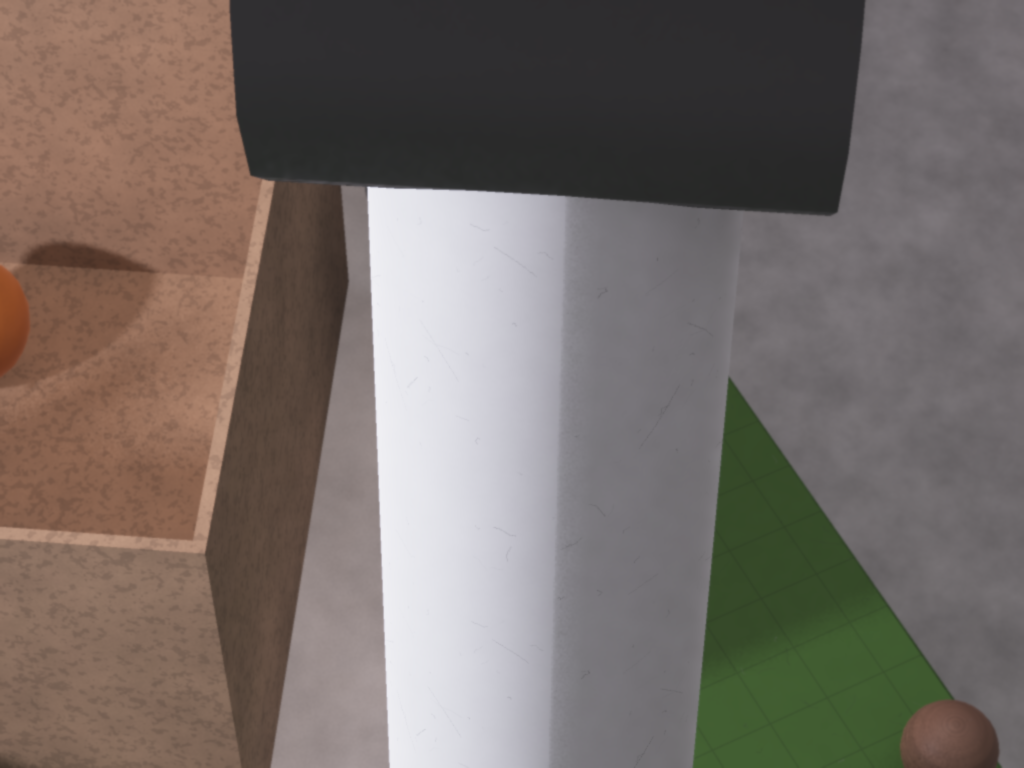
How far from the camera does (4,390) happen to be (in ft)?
4.01

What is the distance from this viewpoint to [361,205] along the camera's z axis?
1.29m

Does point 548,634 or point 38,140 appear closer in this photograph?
point 548,634

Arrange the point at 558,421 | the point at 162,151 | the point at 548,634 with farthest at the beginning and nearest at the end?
the point at 162,151
the point at 548,634
the point at 558,421

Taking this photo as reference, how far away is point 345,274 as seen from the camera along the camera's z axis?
1.25m

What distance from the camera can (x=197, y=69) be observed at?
1150mm

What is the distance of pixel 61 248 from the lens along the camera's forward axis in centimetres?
125.5

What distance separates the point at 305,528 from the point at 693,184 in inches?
29.83

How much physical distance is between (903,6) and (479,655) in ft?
6.49

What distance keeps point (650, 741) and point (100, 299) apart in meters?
0.75

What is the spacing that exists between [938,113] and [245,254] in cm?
121.9

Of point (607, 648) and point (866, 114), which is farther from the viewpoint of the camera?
point (866, 114)

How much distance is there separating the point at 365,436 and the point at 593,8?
81.7 centimetres

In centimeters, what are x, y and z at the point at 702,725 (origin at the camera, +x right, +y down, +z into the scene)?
(8.0, 14.3, 112.2)

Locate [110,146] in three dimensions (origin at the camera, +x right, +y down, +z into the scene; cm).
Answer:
(-17.9, -10.6, 119.4)

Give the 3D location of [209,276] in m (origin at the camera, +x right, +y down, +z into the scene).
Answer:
(-0.142, -0.051, 1.262)

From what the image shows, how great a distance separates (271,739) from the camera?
1104 mm

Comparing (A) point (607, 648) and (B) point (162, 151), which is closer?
(A) point (607, 648)

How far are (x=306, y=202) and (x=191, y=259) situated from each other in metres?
0.17

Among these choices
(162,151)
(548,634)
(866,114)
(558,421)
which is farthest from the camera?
(866,114)

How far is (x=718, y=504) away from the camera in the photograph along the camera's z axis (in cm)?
118.9

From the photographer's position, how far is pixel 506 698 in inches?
20.81

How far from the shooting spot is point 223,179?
1205mm
